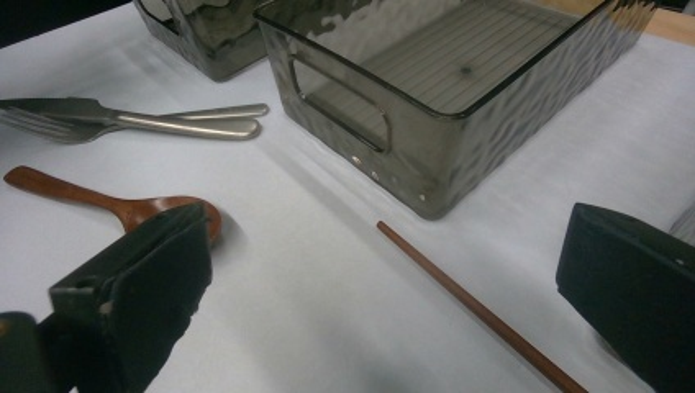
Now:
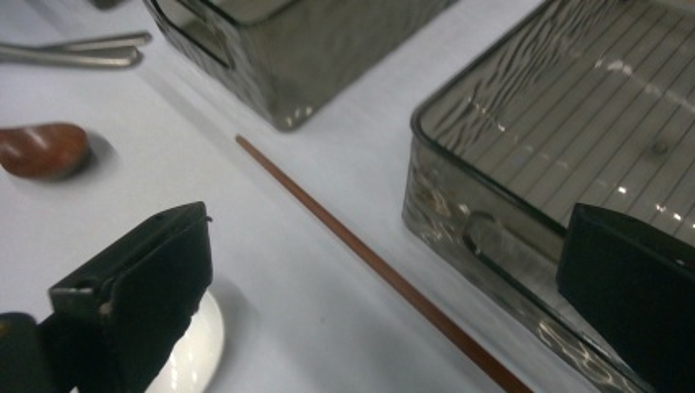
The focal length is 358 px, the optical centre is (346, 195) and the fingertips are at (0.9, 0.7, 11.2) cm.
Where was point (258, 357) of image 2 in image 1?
out of view
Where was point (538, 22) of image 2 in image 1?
out of view
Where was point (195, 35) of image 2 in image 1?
[336, 113]
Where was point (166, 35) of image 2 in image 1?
[291, 110]
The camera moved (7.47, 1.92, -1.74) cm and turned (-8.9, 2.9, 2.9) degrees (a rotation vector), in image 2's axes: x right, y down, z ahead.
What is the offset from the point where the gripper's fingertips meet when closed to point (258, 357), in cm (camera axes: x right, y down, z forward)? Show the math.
In image 1: out of view, so can't triangulate
Depth ≈ 16.0 cm
Right of the camera = (x − centre x) × depth ÷ focal length = (258 − 346) × 16.0 ÷ 358 = -3.9 cm
Down from the camera = (y − centre y) × depth ÷ focal length = (357 − 195) × 16.0 ÷ 358 = 7.2 cm
From the fingertips = (right, down, depth) − fingertips = (-3.9, 7.2, 16.0) − (0.9, 0.7, 11.2) = (-4.8, 6.5, 4.8) cm
Between the fingers? no
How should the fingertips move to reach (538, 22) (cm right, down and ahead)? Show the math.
In image 1: out of view, so can't triangulate
Depth ≈ 14.9 cm
Right of the camera = (x − centre x) × depth ÷ focal length = (538 − 346) × 14.9 ÷ 358 = 8.0 cm
Down from the camera = (y − centre y) × depth ÷ focal length = (22 − 195) × 14.9 ÷ 358 = -7.2 cm
From the fingertips = (right, down, depth) − fingertips = (8.0, -7.2, 14.9) − (0.9, 0.7, 11.2) = (7.1, -7.9, 3.7) cm
Between the fingers? no
